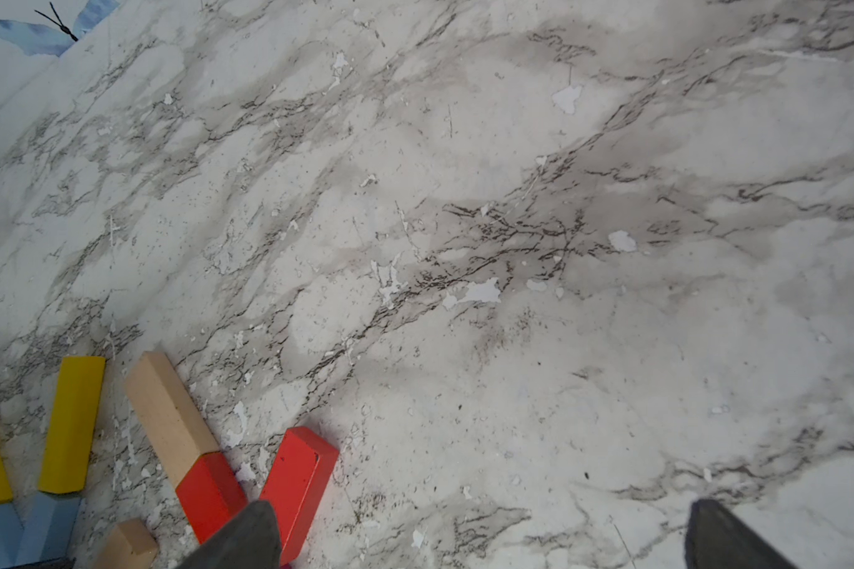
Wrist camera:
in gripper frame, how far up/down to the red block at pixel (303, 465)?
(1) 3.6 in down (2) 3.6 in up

(1)

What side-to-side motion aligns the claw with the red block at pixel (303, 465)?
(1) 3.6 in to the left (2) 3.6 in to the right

(1)

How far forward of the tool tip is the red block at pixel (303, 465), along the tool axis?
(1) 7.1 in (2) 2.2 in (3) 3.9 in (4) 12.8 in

(3)

